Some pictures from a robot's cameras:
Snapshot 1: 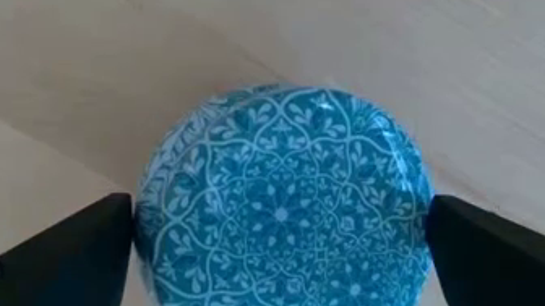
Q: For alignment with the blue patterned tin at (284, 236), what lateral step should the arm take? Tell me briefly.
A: Approximately 0.002 metres left.
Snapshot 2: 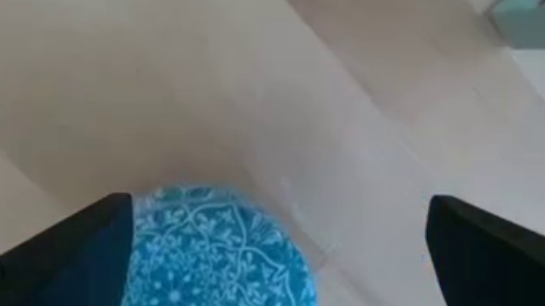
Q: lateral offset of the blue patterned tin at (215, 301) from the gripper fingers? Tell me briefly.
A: It comes to 0.016 metres left.
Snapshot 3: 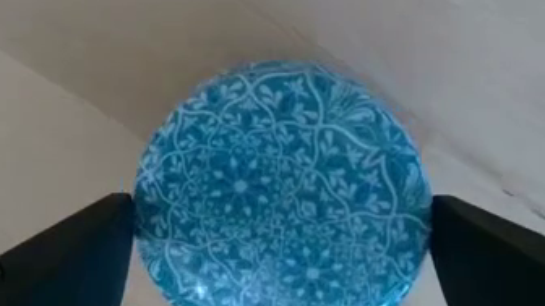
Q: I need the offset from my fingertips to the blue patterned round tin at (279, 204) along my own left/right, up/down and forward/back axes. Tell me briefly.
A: 0.002 metres left, 0.005 metres up and 0.003 metres back from the fingertips.
